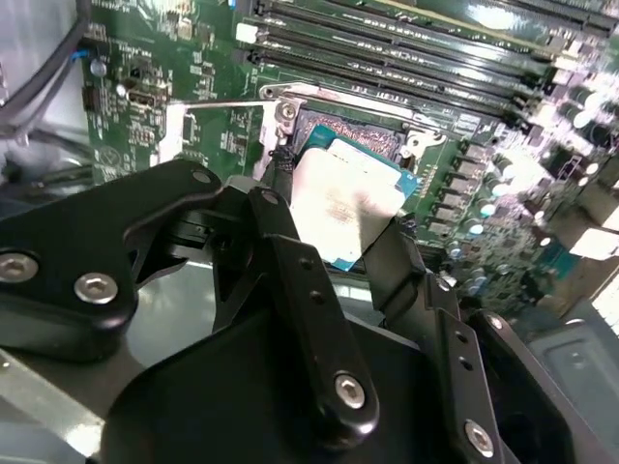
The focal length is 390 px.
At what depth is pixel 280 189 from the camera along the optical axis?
12.4cm

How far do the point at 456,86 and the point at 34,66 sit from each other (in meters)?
0.23

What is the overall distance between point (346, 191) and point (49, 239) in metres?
0.10

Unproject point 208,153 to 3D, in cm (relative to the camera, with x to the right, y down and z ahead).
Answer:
(-5.7, -4.4, 22.1)

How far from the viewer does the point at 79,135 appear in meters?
0.23

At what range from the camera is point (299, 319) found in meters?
0.07

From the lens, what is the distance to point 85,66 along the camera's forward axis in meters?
0.20

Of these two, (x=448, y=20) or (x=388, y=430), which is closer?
(x=388, y=430)

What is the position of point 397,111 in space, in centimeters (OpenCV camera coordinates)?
(4.7, -6.2, 20.1)

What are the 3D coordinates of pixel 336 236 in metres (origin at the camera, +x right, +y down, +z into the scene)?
(0.011, 0.003, 0.155)

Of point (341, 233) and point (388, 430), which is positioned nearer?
point (388, 430)

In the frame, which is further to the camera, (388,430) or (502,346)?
(502,346)

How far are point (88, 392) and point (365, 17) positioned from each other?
179 mm

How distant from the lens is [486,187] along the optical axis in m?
0.23

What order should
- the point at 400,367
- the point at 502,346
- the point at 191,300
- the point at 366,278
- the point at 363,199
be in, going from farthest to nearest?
the point at 366,278 > the point at 191,300 > the point at 363,199 > the point at 502,346 > the point at 400,367

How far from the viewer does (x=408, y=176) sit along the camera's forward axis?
144mm

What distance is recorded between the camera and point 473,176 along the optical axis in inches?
8.71

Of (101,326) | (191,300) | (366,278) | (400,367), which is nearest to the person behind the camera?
(101,326)

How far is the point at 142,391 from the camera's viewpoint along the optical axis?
0.06 meters

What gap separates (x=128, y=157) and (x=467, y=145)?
19.3 cm

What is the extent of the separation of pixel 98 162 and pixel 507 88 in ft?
0.75

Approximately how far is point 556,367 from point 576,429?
15.9 centimetres

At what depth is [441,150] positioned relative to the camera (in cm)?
21.4
